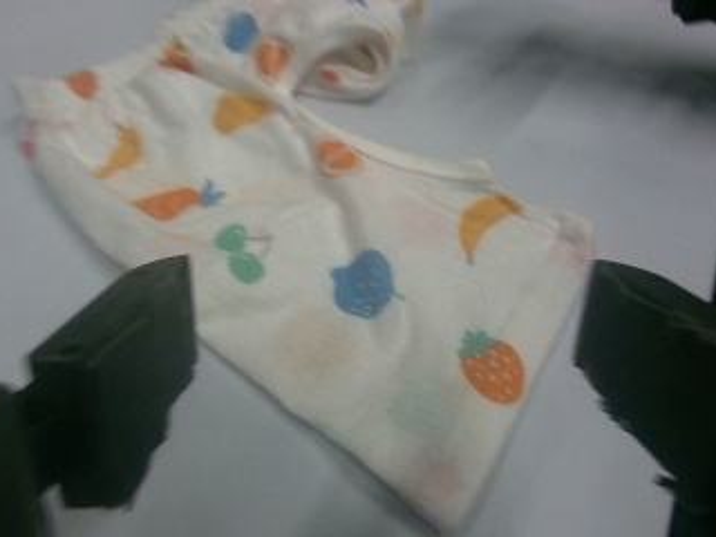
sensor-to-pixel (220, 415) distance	6.1 in
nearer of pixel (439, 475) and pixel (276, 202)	pixel (439, 475)
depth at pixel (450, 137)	10.8 in
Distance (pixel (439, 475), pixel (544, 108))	9.6 in
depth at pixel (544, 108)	12.1 in
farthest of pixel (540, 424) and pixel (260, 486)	pixel (540, 424)
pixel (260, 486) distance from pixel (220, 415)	1.0 in
